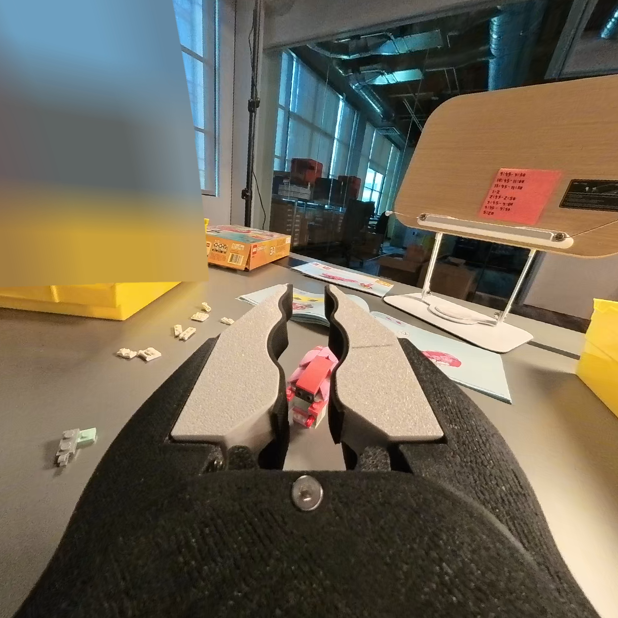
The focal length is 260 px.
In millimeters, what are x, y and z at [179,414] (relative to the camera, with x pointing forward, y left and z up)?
(69, 34, -28)

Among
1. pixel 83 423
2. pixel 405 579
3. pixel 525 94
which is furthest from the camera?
pixel 525 94

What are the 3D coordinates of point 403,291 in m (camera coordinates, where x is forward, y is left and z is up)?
(0.623, -0.223, 0.040)

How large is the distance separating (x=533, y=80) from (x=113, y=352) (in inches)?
200.43

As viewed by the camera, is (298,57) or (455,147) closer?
(455,147)

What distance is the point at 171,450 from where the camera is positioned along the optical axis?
0.201 feet

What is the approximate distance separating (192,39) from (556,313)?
16.842 feet

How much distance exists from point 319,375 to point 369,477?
0.149 metres

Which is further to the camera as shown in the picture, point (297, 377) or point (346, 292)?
point (346, 292)

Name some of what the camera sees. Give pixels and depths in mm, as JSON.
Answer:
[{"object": "open instruction booklet", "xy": [308, 309], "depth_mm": 402}, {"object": "tilted wooden stand", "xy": [504, 160], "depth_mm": 417}, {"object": "orange set box", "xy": [247, 248], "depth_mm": 560}]

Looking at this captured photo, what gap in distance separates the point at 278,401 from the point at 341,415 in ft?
0.058

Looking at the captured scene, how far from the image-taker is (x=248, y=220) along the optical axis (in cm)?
111.6

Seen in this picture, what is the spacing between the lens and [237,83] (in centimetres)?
318.3

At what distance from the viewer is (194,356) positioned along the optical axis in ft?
0.289

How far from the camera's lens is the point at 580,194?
0.359 meters

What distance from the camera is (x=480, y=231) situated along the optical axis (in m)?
0.415

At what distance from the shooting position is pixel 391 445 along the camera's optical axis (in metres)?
0.063

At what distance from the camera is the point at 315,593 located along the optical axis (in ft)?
0.127
